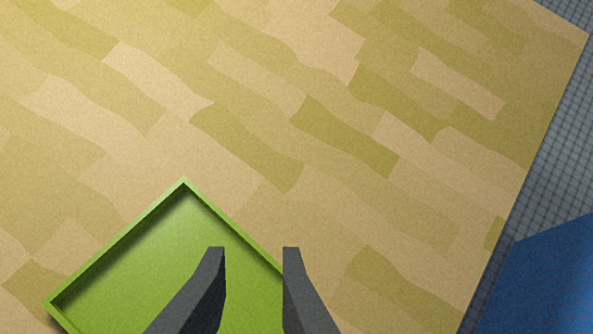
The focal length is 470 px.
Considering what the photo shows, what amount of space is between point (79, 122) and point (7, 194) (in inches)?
3.71

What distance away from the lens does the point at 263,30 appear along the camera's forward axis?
55.7 centimetres

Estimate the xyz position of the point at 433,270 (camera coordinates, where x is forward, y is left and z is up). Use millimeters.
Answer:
(476, -140, -106)

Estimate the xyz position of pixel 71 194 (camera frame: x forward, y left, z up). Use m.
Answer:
(0.448, 0.216, -0.026)

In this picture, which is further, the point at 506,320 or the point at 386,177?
the point at 506,320

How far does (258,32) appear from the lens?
21.82 inches

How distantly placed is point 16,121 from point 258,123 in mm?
242

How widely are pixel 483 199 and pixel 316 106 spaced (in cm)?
21.3

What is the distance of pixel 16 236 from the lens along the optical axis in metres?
0.426

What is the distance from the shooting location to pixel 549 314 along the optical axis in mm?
850

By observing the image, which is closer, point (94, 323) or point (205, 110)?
point (94, 323)

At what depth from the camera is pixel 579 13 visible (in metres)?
1.526

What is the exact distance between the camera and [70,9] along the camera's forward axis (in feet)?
1.723

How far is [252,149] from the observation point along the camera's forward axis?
495 millimetres

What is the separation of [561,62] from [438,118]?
0.681 ft

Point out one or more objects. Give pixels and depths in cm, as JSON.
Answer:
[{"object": "tray", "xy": [164, 264], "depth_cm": 43.4}]

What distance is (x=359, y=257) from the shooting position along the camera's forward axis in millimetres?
469

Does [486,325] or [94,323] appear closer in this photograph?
[94,323]
